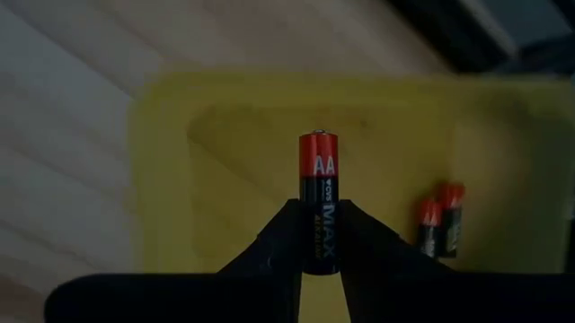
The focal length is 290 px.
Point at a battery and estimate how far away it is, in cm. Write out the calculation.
Position in the image: (318, 143)
Opposite edges: (318, 130), (319, 274)
Size in the image = √((319 − 318)² + (274 − 130)²) = 144 px
Real size ≈ 4.7 cm
Distance = focal length × real size / size in the image = 290 × 4.7 / 144 = 9.5 cm
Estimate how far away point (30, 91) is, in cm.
15.0
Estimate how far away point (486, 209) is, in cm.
20.6
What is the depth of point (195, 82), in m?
0.164
